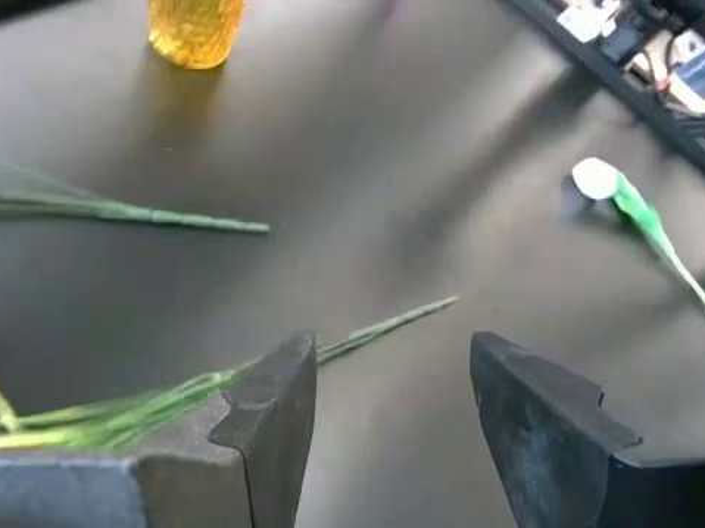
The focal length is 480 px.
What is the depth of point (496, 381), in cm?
9.1
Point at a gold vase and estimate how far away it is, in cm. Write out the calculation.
Position in the image: (193, 22)
Edges: (149, 33), (236, 33)
Apparent size = 236 - 149 = 87 px
Actual size ~ 6.3 cm
Depth = focal length * actual size / apparent size = 480 * 6.3 / 87 = 34.8 cm
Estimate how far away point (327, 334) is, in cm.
30.9
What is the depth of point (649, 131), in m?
0.626
